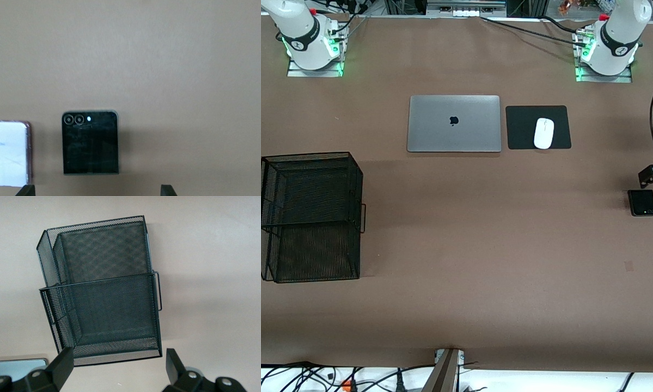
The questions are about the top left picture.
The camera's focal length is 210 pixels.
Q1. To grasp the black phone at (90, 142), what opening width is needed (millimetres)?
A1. 70 millimetres

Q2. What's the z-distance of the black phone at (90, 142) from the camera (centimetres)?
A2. 26.7 centimetres

